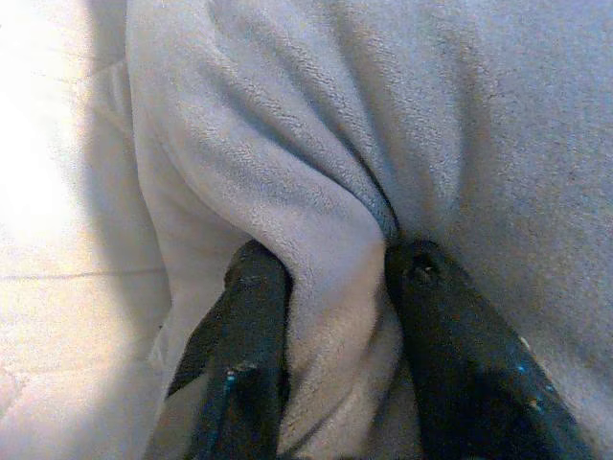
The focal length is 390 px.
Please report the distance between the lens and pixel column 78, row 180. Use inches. 6
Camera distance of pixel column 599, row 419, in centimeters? 7
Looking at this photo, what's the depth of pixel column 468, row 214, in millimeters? 84
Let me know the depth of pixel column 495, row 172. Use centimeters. 8
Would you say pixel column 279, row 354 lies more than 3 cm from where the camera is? Yes
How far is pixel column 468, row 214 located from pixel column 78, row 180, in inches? 6
